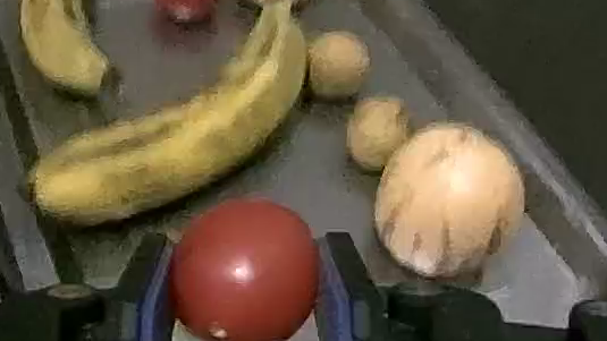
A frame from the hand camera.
(1) Not the length, the width: how wide is the pale round fruit near x=453, y=195? Reply in plain English.
Solution: The pale round fruit near x=453, y=195 measures 5.3 centimeters across.
(2) how far apart the reddish round fruit near x=245, y=261 and the pale round fruit near x=453, y=195
Reply in plain English.
Solution: The estimated distance from the pale round fruit near x=453, y=195 to the reddish round fruit near x=245, y=261 is 14.3 centimeters.
